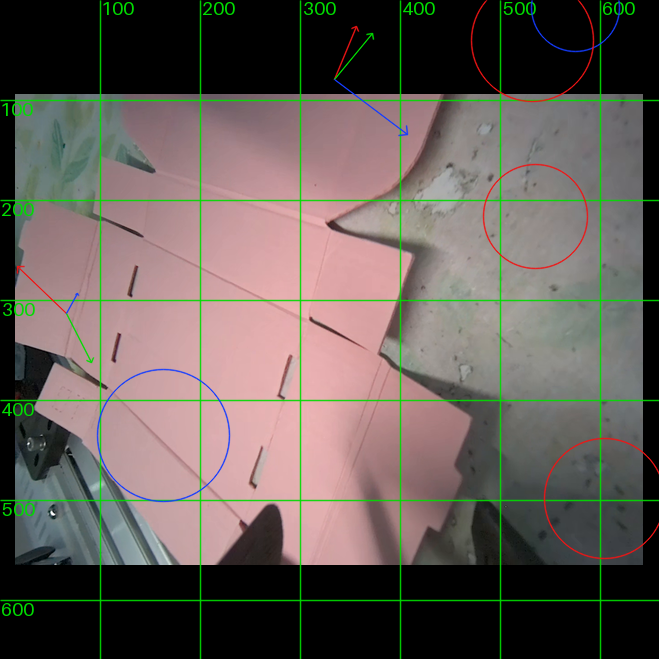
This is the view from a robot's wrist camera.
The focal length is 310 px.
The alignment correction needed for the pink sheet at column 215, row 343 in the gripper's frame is 3.2 inches left and 0.6 inches up.
